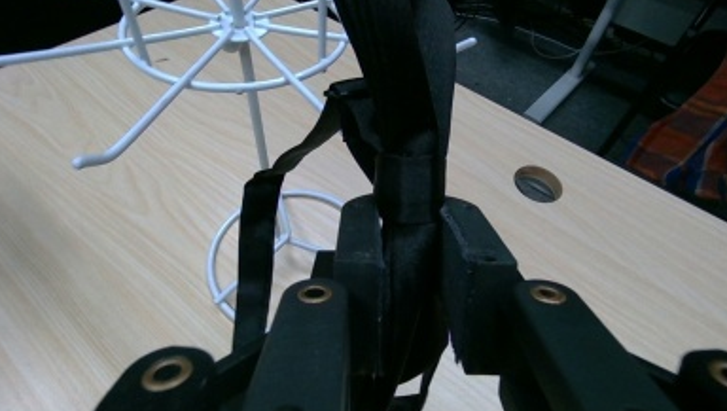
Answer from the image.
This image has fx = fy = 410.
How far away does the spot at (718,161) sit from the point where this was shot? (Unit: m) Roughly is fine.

0.84

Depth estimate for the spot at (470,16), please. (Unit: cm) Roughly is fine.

182

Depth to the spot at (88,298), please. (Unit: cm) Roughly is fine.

32

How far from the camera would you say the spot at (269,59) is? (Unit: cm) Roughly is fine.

18

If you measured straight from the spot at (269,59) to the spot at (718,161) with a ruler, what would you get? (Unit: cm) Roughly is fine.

102

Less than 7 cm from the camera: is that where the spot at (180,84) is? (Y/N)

N

